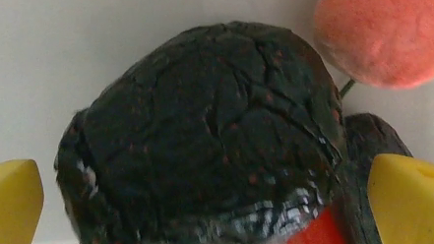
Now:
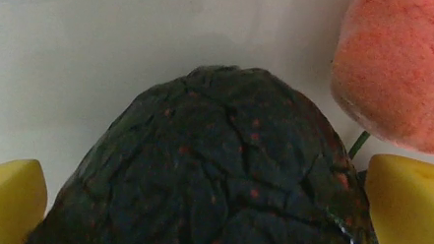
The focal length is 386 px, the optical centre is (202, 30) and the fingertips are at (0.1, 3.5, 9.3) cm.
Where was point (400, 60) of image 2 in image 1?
[362, 2]
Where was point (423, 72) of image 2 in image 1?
[380, 10]
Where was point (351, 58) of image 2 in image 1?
[326, 7]
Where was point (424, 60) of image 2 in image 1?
[381, 0]
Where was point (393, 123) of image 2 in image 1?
[359, 57]
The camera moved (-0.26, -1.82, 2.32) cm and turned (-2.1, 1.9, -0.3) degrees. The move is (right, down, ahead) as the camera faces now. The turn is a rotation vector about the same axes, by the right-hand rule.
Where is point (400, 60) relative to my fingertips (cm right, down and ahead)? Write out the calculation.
In image 1: (362, 2)
Lens distortion: small
Corrected for the turn = (362, 2) rotated by (2.1, -1.9, 0.3) degrees = (348, -11)
Disparity in y = -11 − 60 = -71 px
Pixels from centre = -11 − 30 = -41 px
Depth = (focal length × move down − pixels from centre × move ahead) ÷ disparity = (386 × (-1.82) − (-41) × 2.32) ÷ (-71) = (-702.52 − (-95.12)) ÷ (-71) = -607.4 ÷ (-71) = 8.6 cm
Right of the camera = (x − centre x) × depth ÷ focal length = (400 − 202) × 8.6 ÷ 386 = 4.4 cm
Down from the camera = (y − centre y) × depth ÷ focal length = (60 − 30) × 8.6 ÷ 386 = 0.7 cm
From the fingertips = (right, down, depth) − fingertips = (4.4, 0.7, 8.6) − (0.1, 3.5, 9.3) = (4.3, -2.8, -0.7) cm
Between the fingers? no
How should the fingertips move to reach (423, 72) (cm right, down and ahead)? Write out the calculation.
In image 1: (380, 10)
Lens distortion: small
Corrected for the turn = (380, 10) rotated by (2.1, -1.9, 0.3) degrees = (365, -3)
Disparity in y = -3 − 72 = -75 px
Pixels from centre = -3 − 30 = -33 px
Depth = (focal length × move down − pixels from centre × move ahead) ÷ disparity = (386 × (-1.82) − (-33) × 2.32) ÷ (-75) = (-702.52 − (-76.56)) ÷ (-75) = -625.96 ÷ (-75) = 8.3 cm
Right of the camera = (x − centre x) × depth ÷ focal length = (423 − 202) × 8.3 ÷ 386 = 4.8 cm
Down from the camera = (y − centre y) × depth ÷ focal length = (72 − 30) × 8.3 ÷ 386 = 0.9 cm
From the fingertips = (right, down, depth) − fingertips = (4.8, 0.9, 8.3) − (0.1, 3.5, 9.3) = (4.7, -2.6, -1.0) cm
Between the fingers? no
